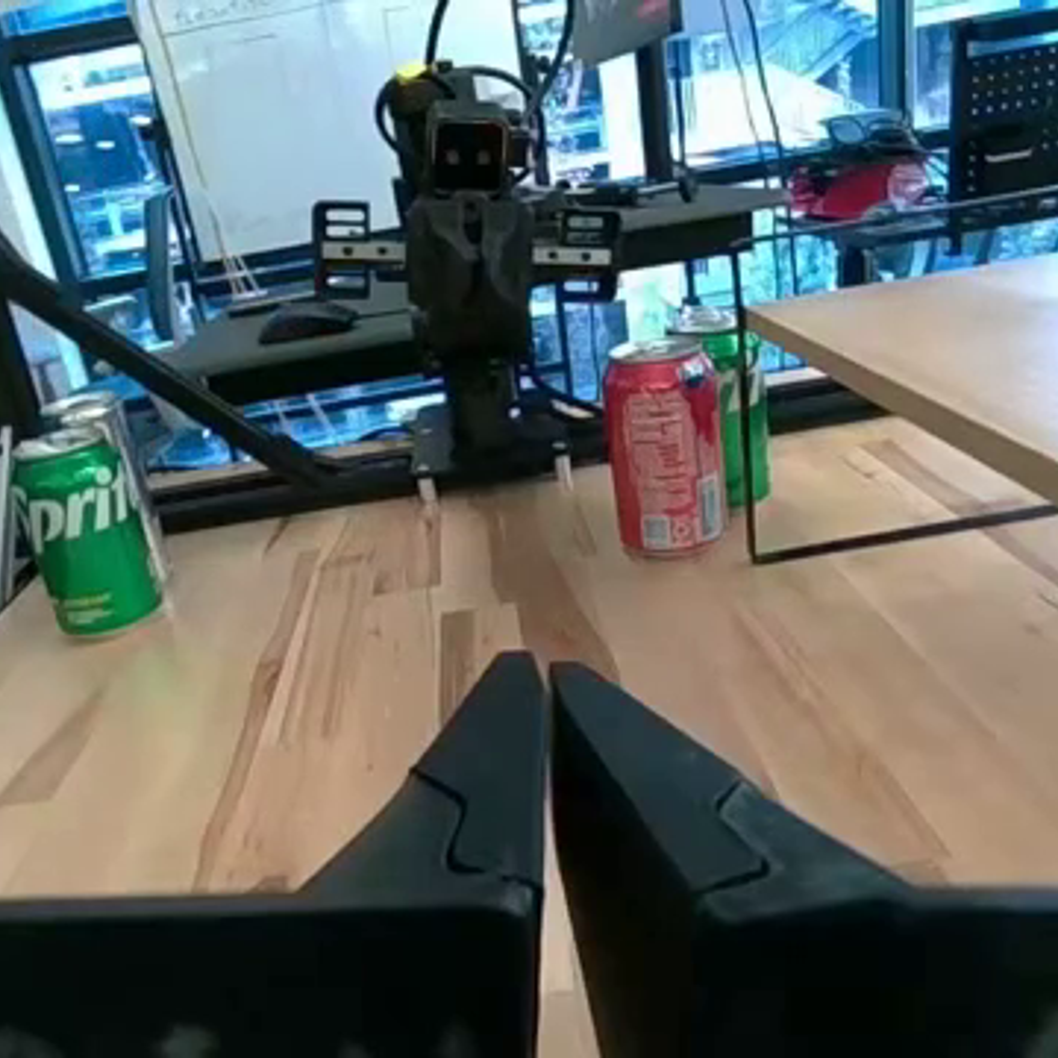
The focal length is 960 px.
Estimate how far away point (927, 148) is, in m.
2.485
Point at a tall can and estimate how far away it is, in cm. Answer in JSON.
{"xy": [86, 409], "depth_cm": 61.0}
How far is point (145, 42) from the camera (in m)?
3.040
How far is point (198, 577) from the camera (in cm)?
67.4
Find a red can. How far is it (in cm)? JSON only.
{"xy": [662, 377], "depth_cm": 53.0}
